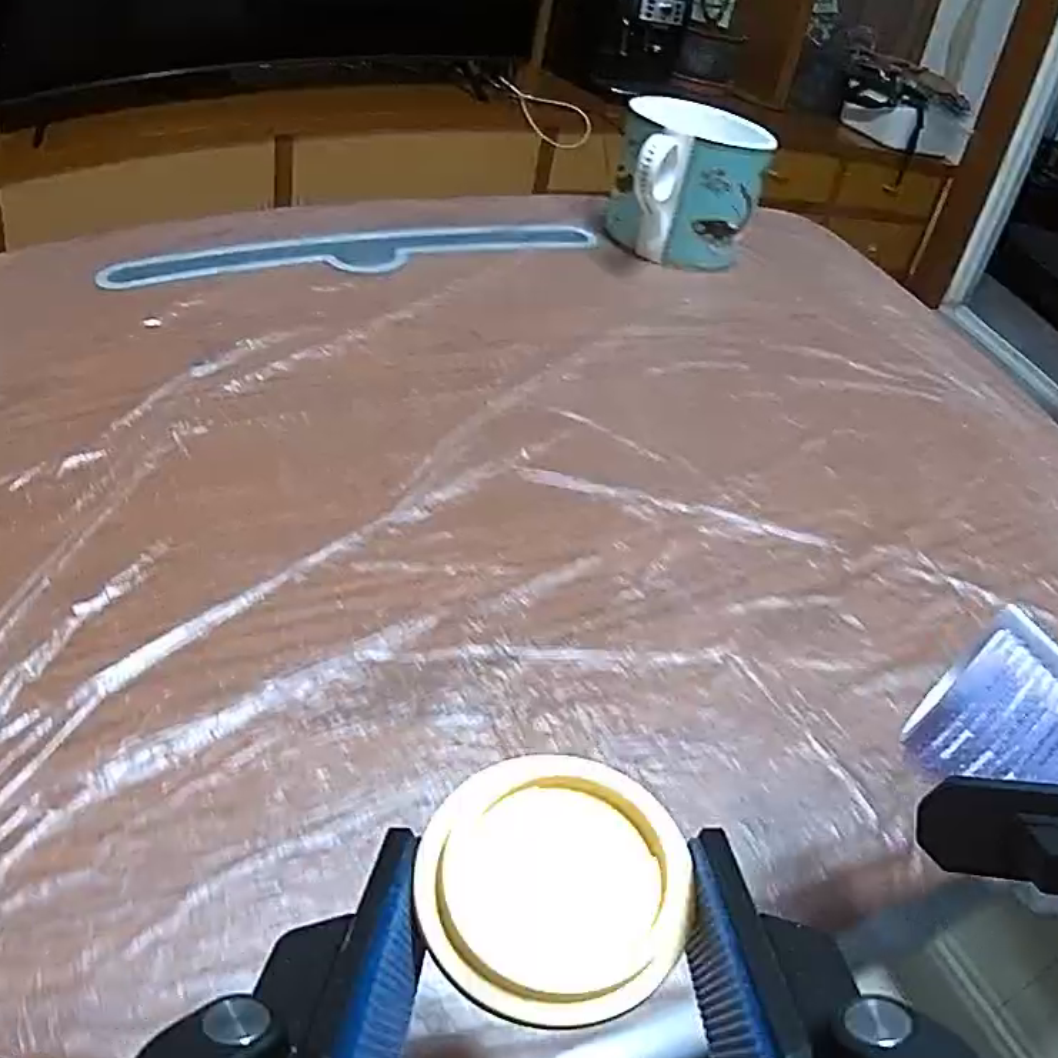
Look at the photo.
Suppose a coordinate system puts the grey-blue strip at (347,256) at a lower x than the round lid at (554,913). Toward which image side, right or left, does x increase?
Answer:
right
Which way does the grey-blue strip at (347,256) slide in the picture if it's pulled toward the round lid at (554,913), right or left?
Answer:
right
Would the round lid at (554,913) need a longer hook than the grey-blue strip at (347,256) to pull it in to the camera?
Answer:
no
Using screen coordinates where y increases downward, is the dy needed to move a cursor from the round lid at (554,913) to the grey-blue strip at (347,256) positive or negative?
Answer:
negative
